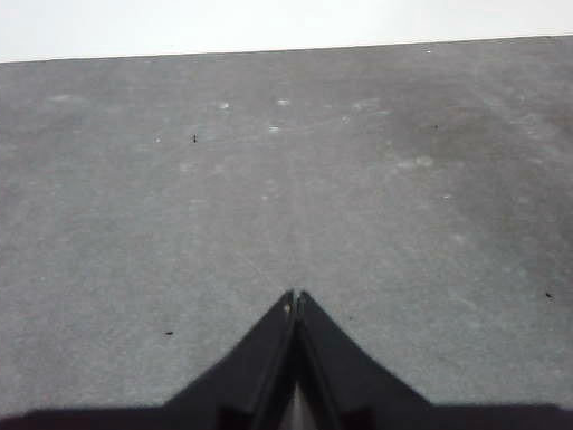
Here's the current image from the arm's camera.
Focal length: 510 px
camera-to-spot at pixel (542, 276) distance: 0.309m
the spot at pixel (59, 368) ↔ the spot at pixel (525, 60) distance: 0.644m
the spot at pixel (59, 368) z distance from camera: 0.263m
depth of the spot at pixel (525, 60): 0.656m
the spot at pixel (250, 27) depth estimate: 0.706m
farther one between the spot at pixel (65, 9) and the spot at pixel (210, 324): The spot at pixel (65, 9)
